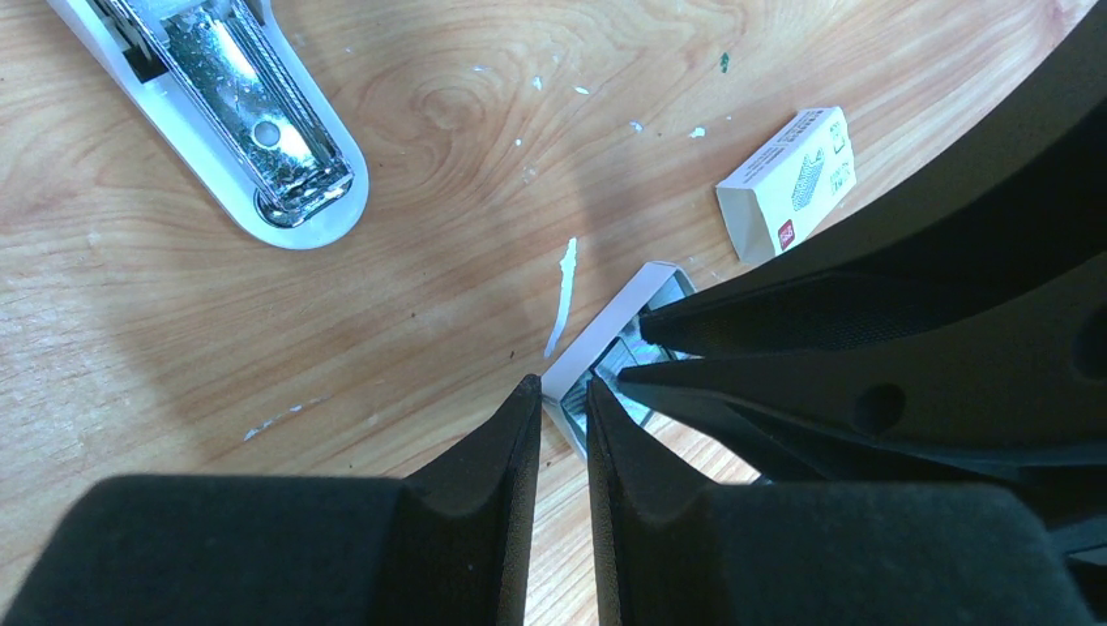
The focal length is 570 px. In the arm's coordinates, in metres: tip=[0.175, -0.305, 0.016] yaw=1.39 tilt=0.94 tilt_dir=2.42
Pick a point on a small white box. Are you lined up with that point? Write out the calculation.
Small white box: at (782, 192)
Spot straight below the gripper: (556, 387)
Error right in the picture ≈ 0.080 m
Error up in the picture ≈ 0.056 m
Picture right, in the arm's axes = (cos(yaw), sin(yaw)) = (cos(1.39), sin(1.39)) = (0.180, 0.984)
Picture up, in the arm's axes = (-sin(yaw), cos(yaw)) = (-0.984, 0.180)
Move = error right × picture right + error up × picture up = 0.080 × (0.180, 0.984) + 0.056 × (-0.984, 0.180) = (-0.041, 0.089) m
Target = tip + move = (0.175, -0.305) + (-0.041, 0.089) = (0.134, -0.216) m
Length of the move = √((-0.041)² + 0.089²) = 0.098 m
Lined up (within 0.02 m)? 0.098 ≥ 0.02, so no
